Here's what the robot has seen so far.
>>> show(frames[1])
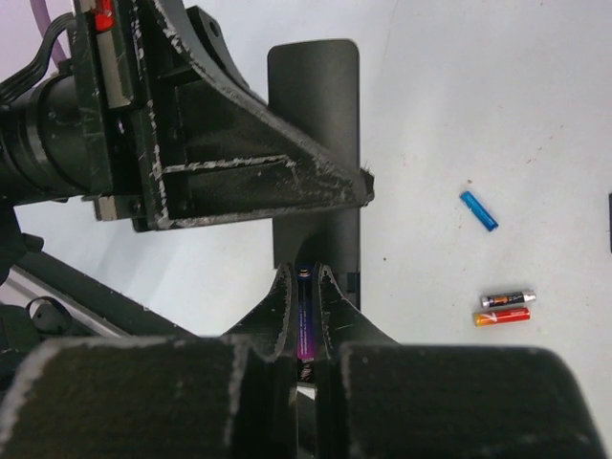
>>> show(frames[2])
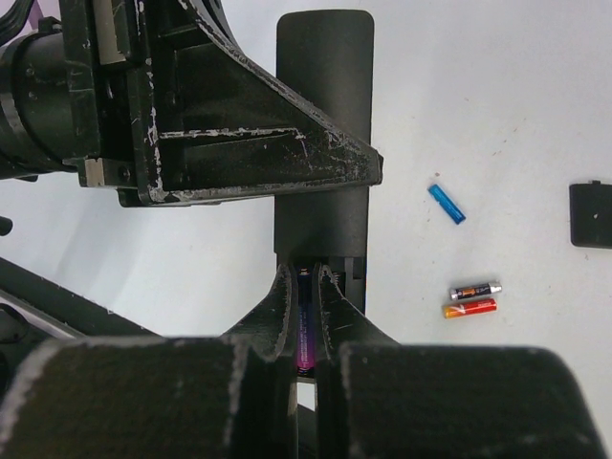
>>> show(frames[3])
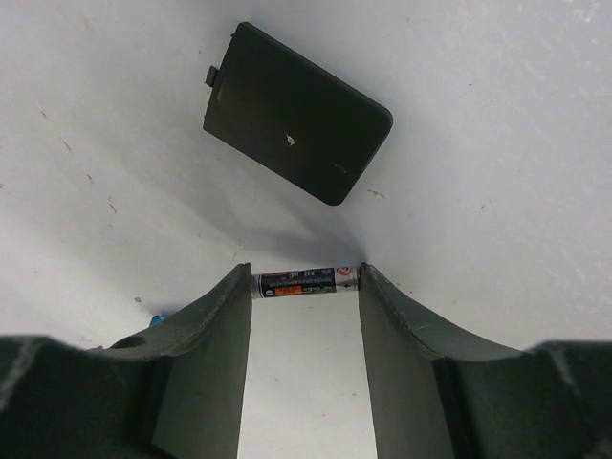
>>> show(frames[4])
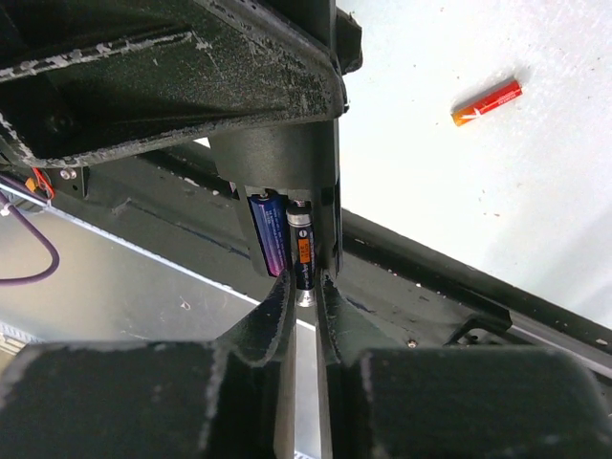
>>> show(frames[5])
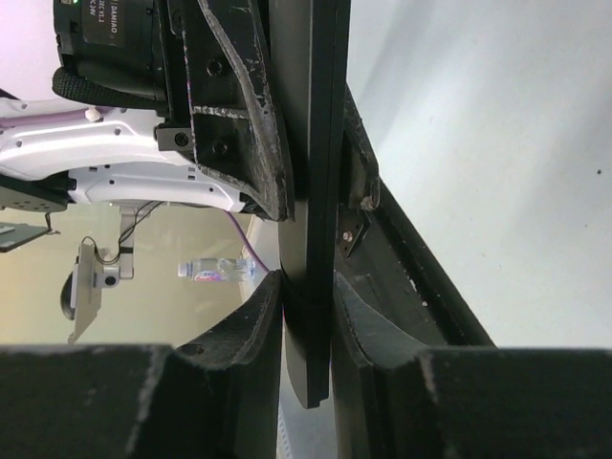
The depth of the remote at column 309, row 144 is 90 millimeters.
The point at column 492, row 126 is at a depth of 314 millimeters.
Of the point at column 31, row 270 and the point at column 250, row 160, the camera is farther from the point at column 31, row 270.
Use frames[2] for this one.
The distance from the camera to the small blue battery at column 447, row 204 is 345 millimeters.
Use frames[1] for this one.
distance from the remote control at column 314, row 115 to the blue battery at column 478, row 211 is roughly 249 millimeters
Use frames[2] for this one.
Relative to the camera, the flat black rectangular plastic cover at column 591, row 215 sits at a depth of 317 millimeters.
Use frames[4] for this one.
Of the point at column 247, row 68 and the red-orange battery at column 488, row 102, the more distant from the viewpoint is the red-orange battery at column 488, row 102.
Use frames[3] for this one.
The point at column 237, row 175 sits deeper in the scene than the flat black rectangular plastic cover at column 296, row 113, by 25 millimeters.
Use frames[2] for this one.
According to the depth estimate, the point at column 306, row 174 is 138 millimeters from the camera.
